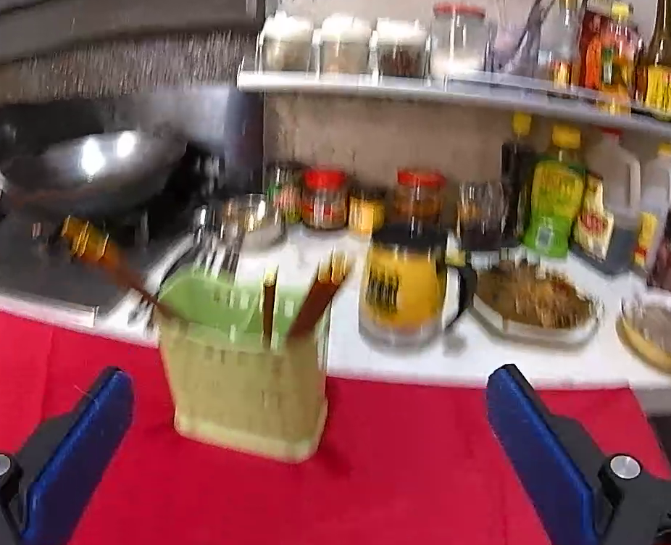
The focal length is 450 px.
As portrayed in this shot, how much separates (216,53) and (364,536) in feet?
2.62

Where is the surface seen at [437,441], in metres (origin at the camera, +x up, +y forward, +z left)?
(-0.163, 0.402, -0.099)

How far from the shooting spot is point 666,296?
1.884ft

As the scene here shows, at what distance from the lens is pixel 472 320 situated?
59.5cm

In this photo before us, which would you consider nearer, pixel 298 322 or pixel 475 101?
pixel 298 322

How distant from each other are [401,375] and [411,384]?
21 mm

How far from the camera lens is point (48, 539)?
0.188 ft

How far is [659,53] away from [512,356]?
569mm

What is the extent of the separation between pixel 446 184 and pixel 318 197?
244 millimetres

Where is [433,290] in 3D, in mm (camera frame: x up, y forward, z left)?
(-20, 491, -110)

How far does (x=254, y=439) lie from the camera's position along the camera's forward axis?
0.38m

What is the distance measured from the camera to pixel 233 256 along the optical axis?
730 mm

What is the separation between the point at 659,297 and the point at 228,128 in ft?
2.70

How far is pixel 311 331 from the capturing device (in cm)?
31.0

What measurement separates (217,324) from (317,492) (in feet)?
0.60

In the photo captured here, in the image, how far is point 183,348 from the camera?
13.50 inches

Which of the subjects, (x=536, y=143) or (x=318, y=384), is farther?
(x=536, y=143)

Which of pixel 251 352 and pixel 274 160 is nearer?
pixel 251 352

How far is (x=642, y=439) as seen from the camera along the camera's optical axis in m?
0.38

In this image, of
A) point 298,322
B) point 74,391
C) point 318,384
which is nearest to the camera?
point 298,322

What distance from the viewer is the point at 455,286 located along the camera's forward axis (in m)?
0.63

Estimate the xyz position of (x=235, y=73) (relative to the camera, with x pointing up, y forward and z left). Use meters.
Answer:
(0.371, 0.761, 0.185)

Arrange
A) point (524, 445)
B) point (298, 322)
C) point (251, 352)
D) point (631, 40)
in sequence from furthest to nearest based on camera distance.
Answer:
point (631, 40), point (251, 352), point (298, 322), point (524, 445)
